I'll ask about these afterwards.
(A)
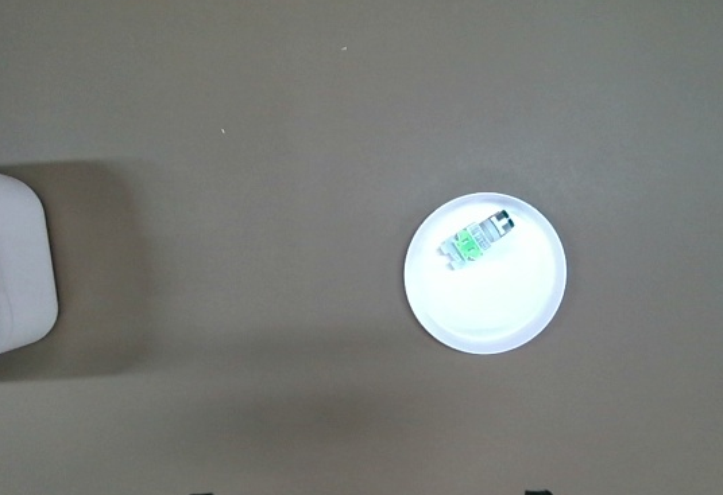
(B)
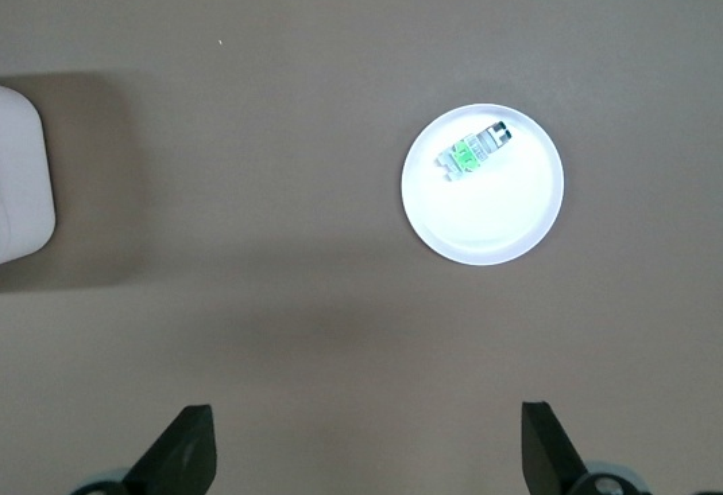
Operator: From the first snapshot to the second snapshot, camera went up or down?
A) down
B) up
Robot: A)
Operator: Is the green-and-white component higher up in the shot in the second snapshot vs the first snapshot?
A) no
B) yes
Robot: B)
